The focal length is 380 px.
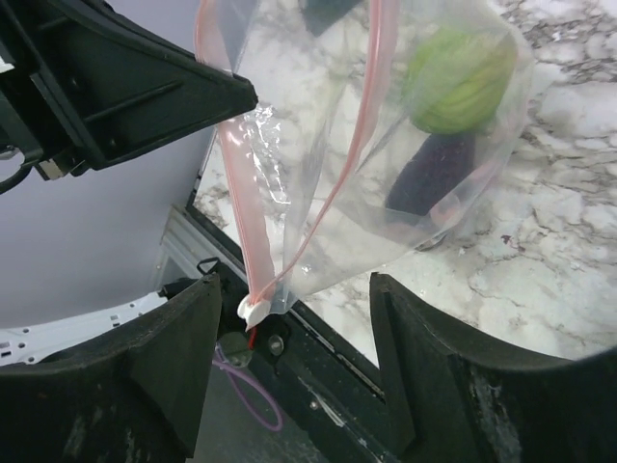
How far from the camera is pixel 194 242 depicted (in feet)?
2.380

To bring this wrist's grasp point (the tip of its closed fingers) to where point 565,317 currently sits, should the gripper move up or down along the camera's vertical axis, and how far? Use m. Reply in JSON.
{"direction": "down", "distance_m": 0.057}

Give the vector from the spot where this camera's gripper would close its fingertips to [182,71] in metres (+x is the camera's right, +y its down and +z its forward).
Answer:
(-0.056, -0.097, 0.030)

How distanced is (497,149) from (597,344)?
0.654 feet

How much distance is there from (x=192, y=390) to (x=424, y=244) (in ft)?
1.186

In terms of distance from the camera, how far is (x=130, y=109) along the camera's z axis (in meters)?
0.183

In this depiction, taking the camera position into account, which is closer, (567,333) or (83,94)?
(83,94)

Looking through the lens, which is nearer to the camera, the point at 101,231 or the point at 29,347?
the point at 29,347

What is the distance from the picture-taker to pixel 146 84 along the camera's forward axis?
17.9cm

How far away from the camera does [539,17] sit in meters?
0.364

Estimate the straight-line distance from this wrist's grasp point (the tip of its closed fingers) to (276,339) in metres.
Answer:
0.444

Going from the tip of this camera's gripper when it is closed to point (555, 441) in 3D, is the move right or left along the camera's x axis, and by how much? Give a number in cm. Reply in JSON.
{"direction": "right", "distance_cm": 3.4}

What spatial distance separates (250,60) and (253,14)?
3.09 inches

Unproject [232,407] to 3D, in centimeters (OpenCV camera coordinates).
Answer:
(-13.2, 29.1, 63.2)

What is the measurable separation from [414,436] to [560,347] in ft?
1.085

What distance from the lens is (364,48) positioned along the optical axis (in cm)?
49.2

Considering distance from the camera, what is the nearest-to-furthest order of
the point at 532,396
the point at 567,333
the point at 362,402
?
the point at 532,396 < the point at 567,333 < the point at 362,402

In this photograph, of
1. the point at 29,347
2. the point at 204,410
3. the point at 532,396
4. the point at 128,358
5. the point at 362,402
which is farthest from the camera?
the point at 204,410

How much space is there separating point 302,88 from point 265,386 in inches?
18.00

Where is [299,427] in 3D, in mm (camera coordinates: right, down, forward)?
(-17, 277, 538)

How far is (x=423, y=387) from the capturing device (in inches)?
3.24

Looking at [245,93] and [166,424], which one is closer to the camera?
[166,424]

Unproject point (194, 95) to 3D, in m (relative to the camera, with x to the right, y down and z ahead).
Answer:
(-0.058, -0.068, 0.185)

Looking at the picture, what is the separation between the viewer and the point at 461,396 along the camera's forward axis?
0.061 m

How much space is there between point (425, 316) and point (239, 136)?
14.8cm

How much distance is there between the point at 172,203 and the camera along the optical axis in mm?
770

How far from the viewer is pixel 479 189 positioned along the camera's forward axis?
1.296 feet
